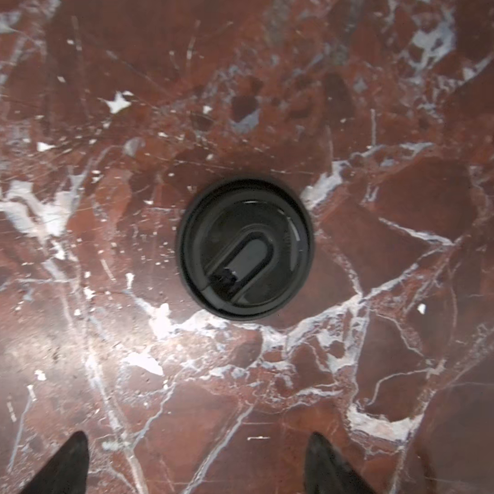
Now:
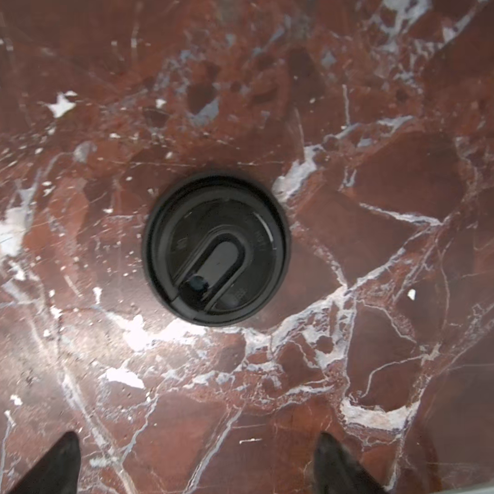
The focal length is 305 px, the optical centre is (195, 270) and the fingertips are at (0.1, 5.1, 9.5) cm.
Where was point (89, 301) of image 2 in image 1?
[121, 285]
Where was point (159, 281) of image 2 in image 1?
[189, 272]
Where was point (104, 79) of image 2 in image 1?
[159, 83]
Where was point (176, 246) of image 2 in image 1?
[211, 239]
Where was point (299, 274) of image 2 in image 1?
[318, 279]
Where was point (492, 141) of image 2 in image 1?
out of view
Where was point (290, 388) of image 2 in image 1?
[301, 389]
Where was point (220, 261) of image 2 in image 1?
[250, 257]
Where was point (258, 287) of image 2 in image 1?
[282, 285]
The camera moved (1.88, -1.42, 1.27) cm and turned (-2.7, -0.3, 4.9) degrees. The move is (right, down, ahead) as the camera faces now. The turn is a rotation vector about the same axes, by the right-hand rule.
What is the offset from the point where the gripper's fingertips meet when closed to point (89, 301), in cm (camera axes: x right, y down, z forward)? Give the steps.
In image 1: (121, 285)
Lens distortion: small
With the camera's turn undone = (121, 285) rotated by (2.7, 0.3, -4.9) degrees = (124, 277)
Shift in x = 124 - 89 = 35 px
Pixels from centre = 124 - 195 = -71 px
Depth = (focal length × move right - pixels from centre × move ahead) / shift = (305 × 1.88 - (-71) × 1.27) / 35 = (573.4 - (-90.17)) / 35 = 663.57 / 35 = 19.0 cm
Right of the camera = (x - centre x) × depth / focal length = (89 - 195) × 19.0 / 305 = -6.6 cm
Down from the camera = (y - centre y) × depth / focal length = (301 - 270) × 19.0 / 305 = 1.9 cm
From the fingertips = (right, down, depth) - fingertips = (-6.6, 1.9, 19.0) - (0.1, 5.1, 9.5) = (-6.7, -3.2, 9.5) cm
Between the fingers? no
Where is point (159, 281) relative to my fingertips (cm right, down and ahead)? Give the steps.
In image 1: (189, 272)
Lens distortion: small
With the camera's turn undone = (189, 272) rotated by (2.7, 0.3, -4.9) degrees = (190, 258)
Shift in x = 190 - 159 = 31 px
Pixels from centre = 190 - 195 = -5 px
Depth = (focal length × move right - pixels from centre × move ahead) / shift = (305 × 1.88 - (-5) × 1.27) / 31 = (573.4 - (-6.35)) / 31 = 579.75 / 31 = 18.7 cm
Right of the camera = (x - centre x) × depth / focal length = (159 - 195) × 18.7 / 305 = -2.2 cm
Down from the camera = (y - centre y) × depth / focal length = (281 - 270) × 18.7 / 305 = 0.7 cm
From the fingertips = (right, down, depth) - fingertips = (-2.2, 0.7, 18.7) - (0.1, 5.1, 9.5) = (-2.3, -4.4, 9.2) cm
Between the fingers? no
